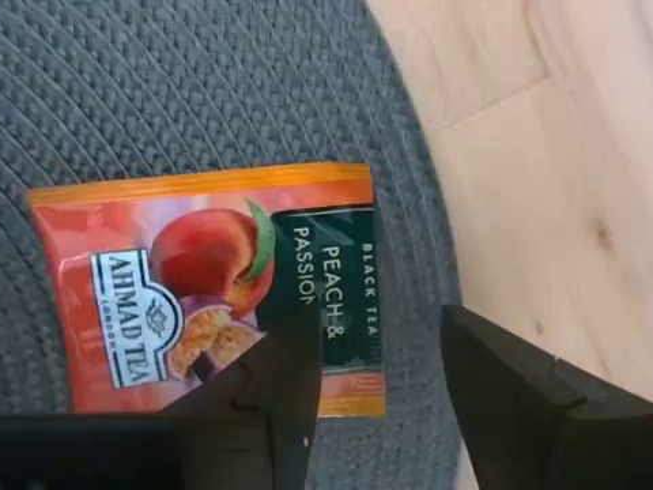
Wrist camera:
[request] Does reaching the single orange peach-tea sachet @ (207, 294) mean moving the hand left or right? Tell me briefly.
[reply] The single orange peach-tea sachet @ (207, 294)? left.
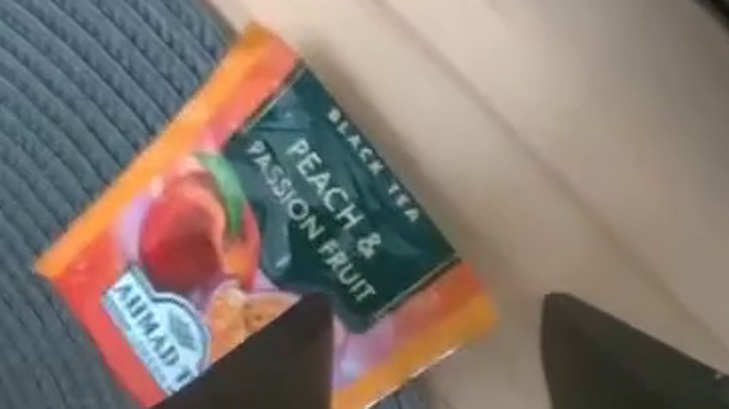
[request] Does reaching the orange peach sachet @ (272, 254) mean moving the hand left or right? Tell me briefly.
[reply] The orange peach sachet @ (272, 254)? left.
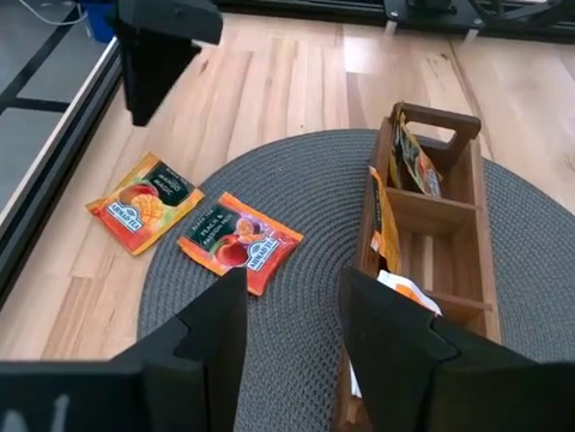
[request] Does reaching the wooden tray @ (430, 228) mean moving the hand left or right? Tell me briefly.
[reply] The wooden tray @ (430, 228)? right.
